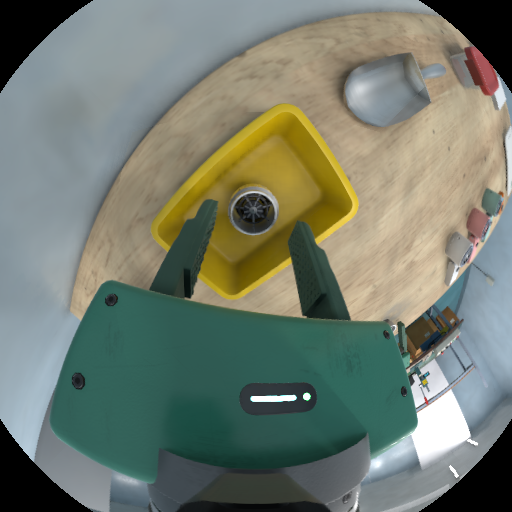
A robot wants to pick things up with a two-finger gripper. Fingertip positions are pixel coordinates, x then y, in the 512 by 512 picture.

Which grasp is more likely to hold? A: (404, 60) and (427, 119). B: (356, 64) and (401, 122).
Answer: B

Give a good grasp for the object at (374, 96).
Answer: [[361, 61], [399, 124]]

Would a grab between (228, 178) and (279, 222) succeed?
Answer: Yes

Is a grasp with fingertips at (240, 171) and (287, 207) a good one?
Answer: Yes

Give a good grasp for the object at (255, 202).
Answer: [[218, 209], [285, 199]]

